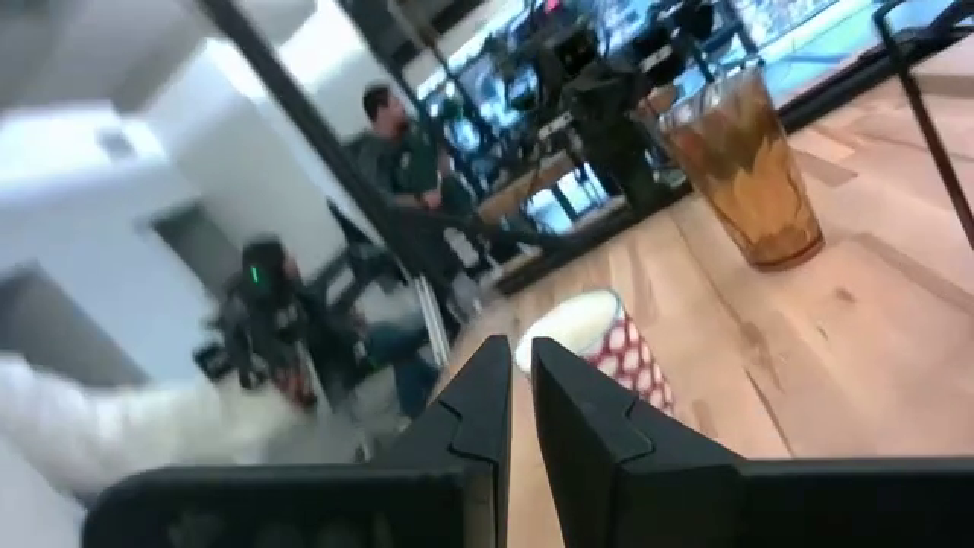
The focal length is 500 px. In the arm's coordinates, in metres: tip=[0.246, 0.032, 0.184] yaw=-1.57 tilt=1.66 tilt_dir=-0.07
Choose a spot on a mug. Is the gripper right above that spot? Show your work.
Mug: at (606, 343)
Where the gripper would land: below the image
Gap right in the image ≈ 0.010 m
Gap up in the image ≈ 0.180 m
Image right, in the arm's axes = (cos(yaw), sin(yaw)) = (cos(-1.57), sin(-1.57)) = (0.001, -1.000)
Image up, in the arm's axes = (-sin(yaw), cos(yaw)) = (1.000, 0.001)
Move = gap right × image right + gap up × image up = 0.010 × (0.001, -1.000) + 0.180 × (1.000, 0.001) = (0.180, -0.010) m
New position = tip + move = (0.246, 0.032) + (0.180, -0.010) = (0.426, 0.022) m
Length of the move = √(0.180² + (-0.010)²) = 0.180 m
Lined up (within 0.02 m)? 0.180 ≥ 0.02, so no
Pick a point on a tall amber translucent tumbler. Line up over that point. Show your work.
Tall amber translucent tumbler: at (722, 131)
Where the gripper would land: below the image
Gap right in the image ≈ 0.171 m
Gap up in the image ≈ 0.288 m
Image right, in the arm's axes = (cos(yaw), sin(yaw)) = (cos(-1.57), sin(-1.57)) = (0.001, -1.000)
Image up, in the arm's axes = (-sin(yaw), cos(yaw)) = (1.000, 0.001)
Move = gap right × image right + gap up × image up = 0.171 × (0.001, -1.000) + 0.288 × (1.000, 0.001) = (0.288, -0.171) m
New position = tip + move = (0.246, 0.032) + (0.288, -0.171) = (0.534, -0.139) m
Length of the move = √(0.288² + (-0.171)²) = 0.335 m
Lined up before moving (within 0.02 m)? 0.335 ≥ 0.02, so no
